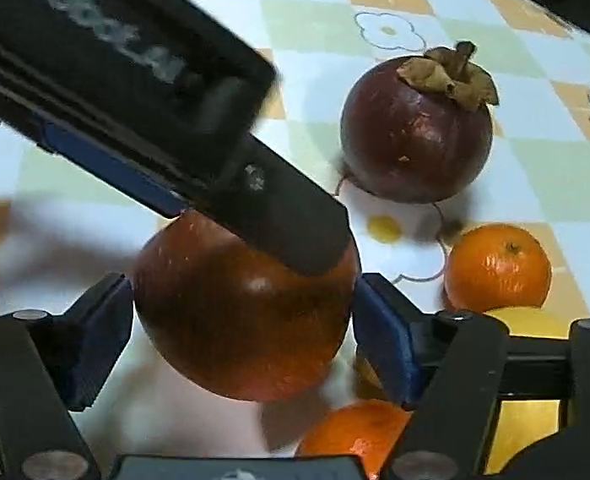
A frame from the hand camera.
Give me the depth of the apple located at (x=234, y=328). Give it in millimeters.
128mm
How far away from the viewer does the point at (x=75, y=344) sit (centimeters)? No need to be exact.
10cm
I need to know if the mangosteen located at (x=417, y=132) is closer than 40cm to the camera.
Yes
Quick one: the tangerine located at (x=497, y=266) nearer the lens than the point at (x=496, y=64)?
Yes
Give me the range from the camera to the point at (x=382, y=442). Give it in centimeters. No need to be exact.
14cm
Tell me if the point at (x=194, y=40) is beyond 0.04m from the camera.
Yes
